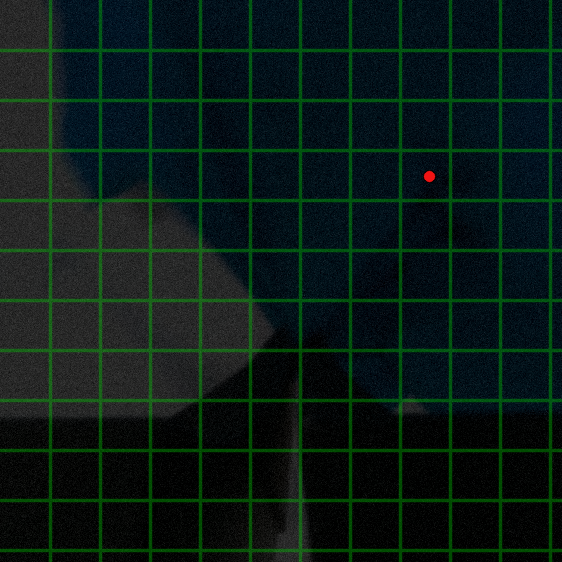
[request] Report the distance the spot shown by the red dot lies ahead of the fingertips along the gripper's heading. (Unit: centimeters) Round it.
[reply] 3
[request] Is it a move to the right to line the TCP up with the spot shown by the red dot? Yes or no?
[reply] yes
